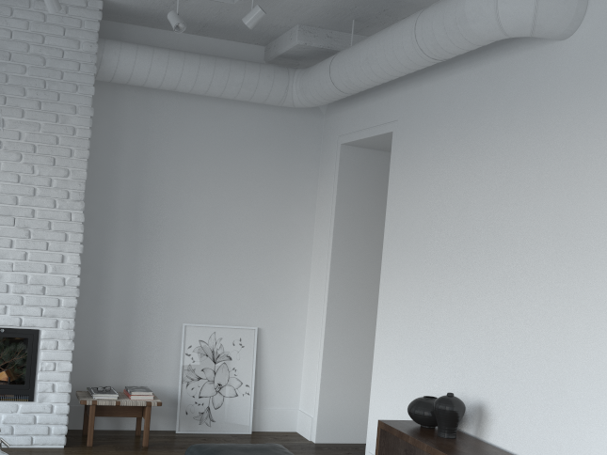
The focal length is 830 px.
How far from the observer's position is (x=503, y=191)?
4570 mm

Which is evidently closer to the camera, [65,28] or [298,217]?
[65,28]

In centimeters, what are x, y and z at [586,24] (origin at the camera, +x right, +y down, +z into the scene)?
(134, -96, 405)

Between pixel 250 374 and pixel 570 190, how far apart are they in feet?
11.9

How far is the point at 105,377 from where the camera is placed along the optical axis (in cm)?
654

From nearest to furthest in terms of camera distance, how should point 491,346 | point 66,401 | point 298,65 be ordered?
point 491,346 → point 66,401 → point 298,65

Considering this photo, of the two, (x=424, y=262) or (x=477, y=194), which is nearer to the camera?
(x=477, y=194)

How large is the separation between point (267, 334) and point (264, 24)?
8.26 feet

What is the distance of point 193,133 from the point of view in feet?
22.3

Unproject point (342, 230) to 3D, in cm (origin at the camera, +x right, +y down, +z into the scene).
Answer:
(31, 3, 681)

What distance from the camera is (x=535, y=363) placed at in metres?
4.15

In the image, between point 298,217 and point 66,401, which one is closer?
point 66,401

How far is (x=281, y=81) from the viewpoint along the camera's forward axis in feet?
21.5

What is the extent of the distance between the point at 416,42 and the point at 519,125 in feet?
2.50

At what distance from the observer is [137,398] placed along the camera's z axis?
20.2 feet

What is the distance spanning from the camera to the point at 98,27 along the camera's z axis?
595cm

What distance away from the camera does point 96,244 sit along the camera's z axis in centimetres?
652

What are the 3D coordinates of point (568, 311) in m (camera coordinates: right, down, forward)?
(1.25, 0.40, 3.96)

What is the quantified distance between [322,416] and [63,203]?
2.68 m

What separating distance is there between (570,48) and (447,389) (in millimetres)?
2025

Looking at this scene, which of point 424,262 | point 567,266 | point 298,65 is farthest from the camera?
point 298,65

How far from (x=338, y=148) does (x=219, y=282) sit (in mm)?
1470

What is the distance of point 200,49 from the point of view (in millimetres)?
6815
